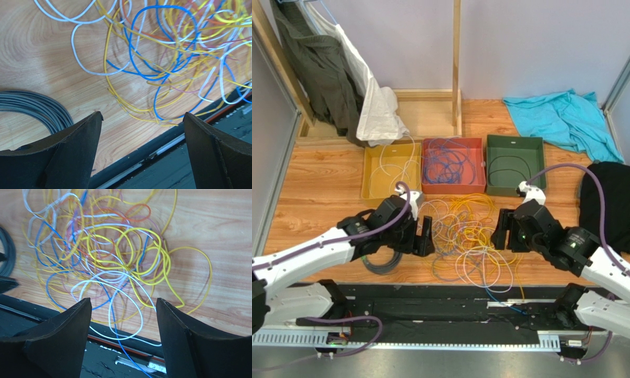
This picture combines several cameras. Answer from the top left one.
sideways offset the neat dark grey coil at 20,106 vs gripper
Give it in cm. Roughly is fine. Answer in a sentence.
In the left-right direction, the neat dark grey coil at 20,106 is displaced from the claw by 11 cm left.

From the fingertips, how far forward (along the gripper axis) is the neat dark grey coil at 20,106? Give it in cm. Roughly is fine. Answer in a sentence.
The approach-axis offset between the TCP and the neat dark grey coil at 20,106 is 1 cm.

